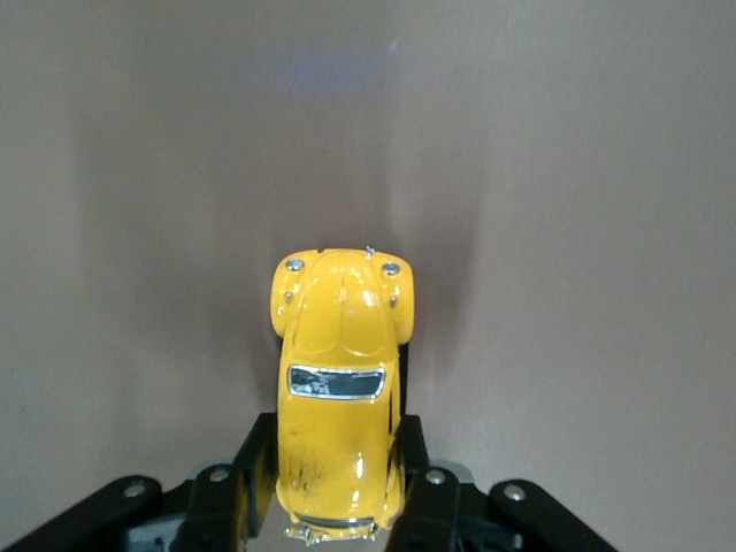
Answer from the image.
The range from the camera to the surface at 161,376 is 165mm.
The distance between the lens and the surface at 285,83 is 144mm.
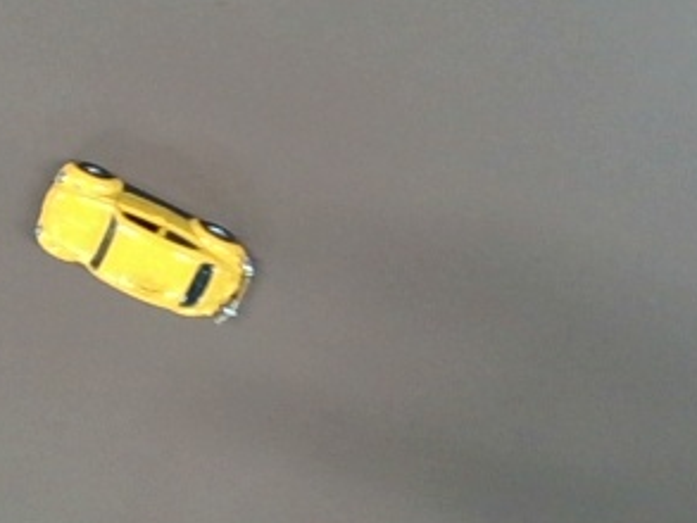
The range from the camera to the surface at 517,179 is 464mm.
The distance between the lens and the surface at 679,196 is 473mm.
